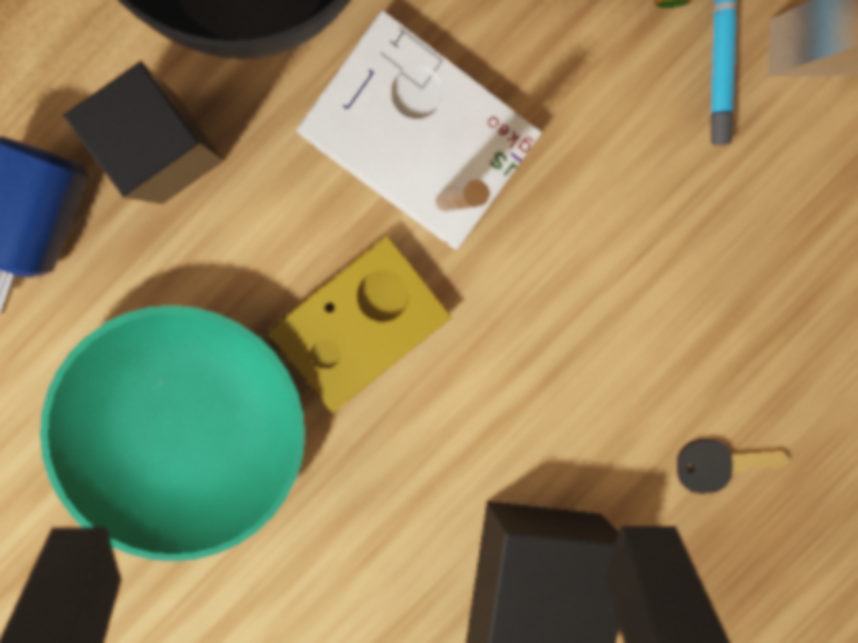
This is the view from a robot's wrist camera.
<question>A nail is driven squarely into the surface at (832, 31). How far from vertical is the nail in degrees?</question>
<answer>90</answer>
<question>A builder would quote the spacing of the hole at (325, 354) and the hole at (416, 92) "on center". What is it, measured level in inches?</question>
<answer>4.2</answer>
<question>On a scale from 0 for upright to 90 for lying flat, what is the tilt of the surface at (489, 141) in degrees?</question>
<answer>90</answer>
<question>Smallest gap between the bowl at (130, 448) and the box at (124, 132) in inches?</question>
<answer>1.5</answer>
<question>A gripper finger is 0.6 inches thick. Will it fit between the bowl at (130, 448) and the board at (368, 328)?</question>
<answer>No</answer>
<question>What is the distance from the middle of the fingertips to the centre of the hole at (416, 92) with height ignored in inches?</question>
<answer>4.3</answer>
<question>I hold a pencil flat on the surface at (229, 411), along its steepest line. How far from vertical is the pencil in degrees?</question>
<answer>90</answer>
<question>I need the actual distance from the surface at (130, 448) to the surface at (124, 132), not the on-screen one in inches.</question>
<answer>5.2</answer>
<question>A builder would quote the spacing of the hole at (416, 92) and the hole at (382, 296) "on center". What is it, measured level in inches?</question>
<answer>3.1</answer>
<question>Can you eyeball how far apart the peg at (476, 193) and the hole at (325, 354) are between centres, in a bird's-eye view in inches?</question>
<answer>3.0</answer>
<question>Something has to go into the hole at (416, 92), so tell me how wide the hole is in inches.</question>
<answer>0.8</answer>
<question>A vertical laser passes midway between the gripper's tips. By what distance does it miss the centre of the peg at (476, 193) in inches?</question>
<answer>3.0</answer>
